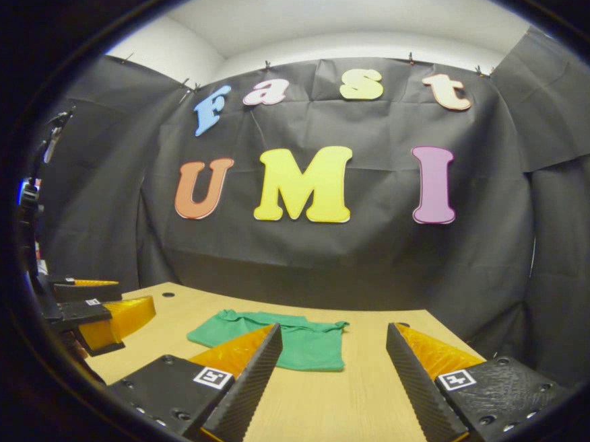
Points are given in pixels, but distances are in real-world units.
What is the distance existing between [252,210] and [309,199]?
0.219 meters

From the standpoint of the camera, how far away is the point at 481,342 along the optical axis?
1.471 ft

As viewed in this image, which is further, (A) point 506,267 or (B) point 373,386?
(A) point 506,267

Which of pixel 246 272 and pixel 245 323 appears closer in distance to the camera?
pixel 245 323

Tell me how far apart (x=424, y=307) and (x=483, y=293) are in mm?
235

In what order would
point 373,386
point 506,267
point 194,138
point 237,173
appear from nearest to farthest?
1. point 373,386
2. point 506,267
3. point 237,173
4. point 194,138

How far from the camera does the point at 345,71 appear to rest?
2.683 feet

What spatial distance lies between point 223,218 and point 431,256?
0.783 meters

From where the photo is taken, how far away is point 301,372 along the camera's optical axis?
34.0 cm

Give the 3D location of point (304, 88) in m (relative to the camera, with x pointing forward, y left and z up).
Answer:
(0.866, -0.008, 0.732)

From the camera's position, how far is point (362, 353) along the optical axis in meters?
0.402

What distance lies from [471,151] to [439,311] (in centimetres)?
69.1

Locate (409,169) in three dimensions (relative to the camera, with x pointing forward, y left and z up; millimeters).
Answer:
(646, -381, 210)

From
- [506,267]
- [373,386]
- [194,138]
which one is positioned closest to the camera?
[373,386]

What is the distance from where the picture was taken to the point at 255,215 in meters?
0.797

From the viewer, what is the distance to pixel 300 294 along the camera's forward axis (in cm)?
73.5

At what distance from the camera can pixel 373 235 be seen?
0.659m

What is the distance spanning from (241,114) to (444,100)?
94.0 centimetres

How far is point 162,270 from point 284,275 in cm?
65.9

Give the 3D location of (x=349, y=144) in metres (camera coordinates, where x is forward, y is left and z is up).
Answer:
(0.744, -0.193, 0.327)

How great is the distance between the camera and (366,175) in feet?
2.301

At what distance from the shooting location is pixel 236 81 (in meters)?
1.022

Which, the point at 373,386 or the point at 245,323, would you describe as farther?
the point at 245,323
